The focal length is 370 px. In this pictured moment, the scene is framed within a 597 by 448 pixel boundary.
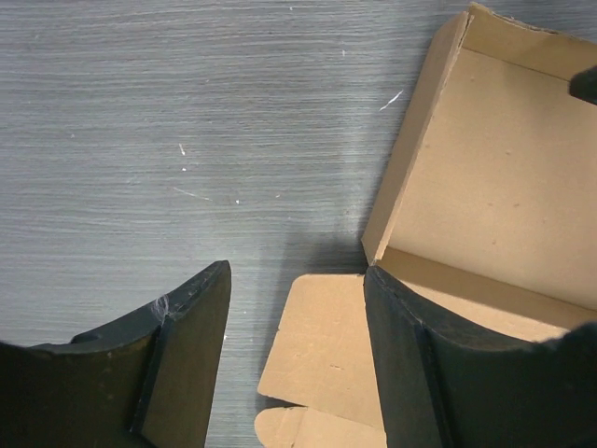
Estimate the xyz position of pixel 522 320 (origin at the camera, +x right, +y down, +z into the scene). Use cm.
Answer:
(17.4, 7.4, 28.2)

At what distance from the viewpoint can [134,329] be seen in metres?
0.080

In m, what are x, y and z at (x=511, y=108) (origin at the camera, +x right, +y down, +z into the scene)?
(0.178, -0.098, 0.302)

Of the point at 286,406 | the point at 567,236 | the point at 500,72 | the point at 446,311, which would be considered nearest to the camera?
the point at 446,311

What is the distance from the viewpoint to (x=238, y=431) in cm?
38.2

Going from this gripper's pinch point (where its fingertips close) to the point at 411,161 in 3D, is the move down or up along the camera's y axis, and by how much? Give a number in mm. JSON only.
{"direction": "up", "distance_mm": 62}

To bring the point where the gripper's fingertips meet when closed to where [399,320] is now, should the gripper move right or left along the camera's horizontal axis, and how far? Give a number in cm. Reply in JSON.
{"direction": "right", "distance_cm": 2.8}

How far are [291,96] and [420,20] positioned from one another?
120 millimetres

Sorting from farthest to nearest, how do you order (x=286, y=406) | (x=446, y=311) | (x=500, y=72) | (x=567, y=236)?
(x=286, y=406) > (x=567, y=236) > (x=500, y=72) > (x=446, y=311)

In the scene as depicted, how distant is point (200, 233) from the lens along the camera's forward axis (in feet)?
1.113

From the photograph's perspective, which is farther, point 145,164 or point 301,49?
point 145,164

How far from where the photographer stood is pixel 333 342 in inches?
12.26

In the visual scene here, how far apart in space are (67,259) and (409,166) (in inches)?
12.78

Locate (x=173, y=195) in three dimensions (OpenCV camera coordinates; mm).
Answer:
(-114, -27, 333)

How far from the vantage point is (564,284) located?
331mm

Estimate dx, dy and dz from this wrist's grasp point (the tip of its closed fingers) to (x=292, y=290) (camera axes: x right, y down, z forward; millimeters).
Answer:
(-3, 35, 141)

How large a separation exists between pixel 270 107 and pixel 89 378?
0.947 feet

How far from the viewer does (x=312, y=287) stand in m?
0.286

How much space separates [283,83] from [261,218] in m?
0.119

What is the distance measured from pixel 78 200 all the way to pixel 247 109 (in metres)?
0.180

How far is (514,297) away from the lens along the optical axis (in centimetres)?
31.2

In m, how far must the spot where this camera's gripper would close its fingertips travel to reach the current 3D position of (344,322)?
0.168

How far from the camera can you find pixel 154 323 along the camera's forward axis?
86 mm

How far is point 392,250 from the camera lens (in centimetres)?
32.5

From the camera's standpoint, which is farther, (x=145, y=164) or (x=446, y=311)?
(x=145, y=164)

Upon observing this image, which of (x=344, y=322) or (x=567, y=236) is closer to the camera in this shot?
(x=344, y=322)

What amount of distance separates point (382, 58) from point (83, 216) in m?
0.304
